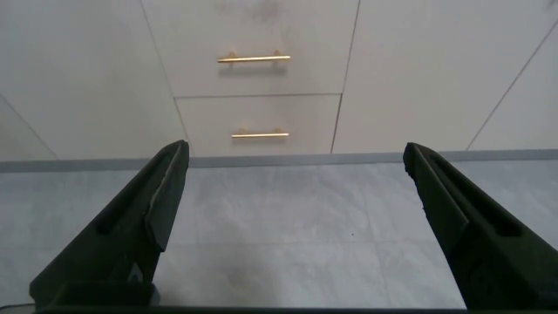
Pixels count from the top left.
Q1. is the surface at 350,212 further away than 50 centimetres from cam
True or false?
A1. true

